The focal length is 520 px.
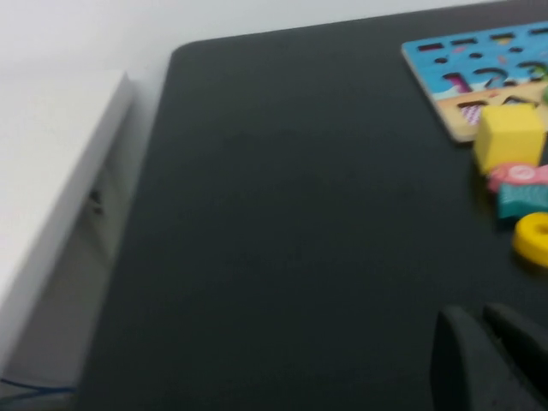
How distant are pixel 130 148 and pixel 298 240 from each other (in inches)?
17.50

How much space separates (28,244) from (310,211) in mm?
215

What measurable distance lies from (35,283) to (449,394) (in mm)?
363

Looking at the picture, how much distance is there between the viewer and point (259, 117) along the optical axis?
467 mm

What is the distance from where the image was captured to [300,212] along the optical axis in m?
0.36

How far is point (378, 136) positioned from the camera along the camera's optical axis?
0.42 m

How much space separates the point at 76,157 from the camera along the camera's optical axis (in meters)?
0.49

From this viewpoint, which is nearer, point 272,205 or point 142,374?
point 142,374

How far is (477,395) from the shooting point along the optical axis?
7.8cm

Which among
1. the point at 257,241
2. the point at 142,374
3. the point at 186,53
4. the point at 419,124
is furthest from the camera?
the point at 186,53

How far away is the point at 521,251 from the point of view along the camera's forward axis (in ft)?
1.01

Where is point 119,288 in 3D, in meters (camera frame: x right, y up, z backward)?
(-0.096, -0.048, -0.319)

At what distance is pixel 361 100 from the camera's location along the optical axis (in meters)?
0.47

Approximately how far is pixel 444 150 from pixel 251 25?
333 mm

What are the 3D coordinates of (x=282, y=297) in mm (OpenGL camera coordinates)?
(4, -50, -300)

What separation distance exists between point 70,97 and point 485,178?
17.94 inches

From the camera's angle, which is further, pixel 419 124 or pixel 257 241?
pixel 419 124

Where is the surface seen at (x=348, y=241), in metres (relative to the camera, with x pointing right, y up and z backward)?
(0.045, -0.020, -0.331)

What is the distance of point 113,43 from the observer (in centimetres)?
63.5

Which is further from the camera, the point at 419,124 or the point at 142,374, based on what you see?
the point at 419,124

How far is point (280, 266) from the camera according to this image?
0.32 meters

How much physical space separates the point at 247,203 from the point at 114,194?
15.84 inches

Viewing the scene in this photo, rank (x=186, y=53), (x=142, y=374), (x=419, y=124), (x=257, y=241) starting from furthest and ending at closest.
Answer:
(x=186, y=53) → (x=419, y=124) → (x=257, y=241) → (x=142, y=374)
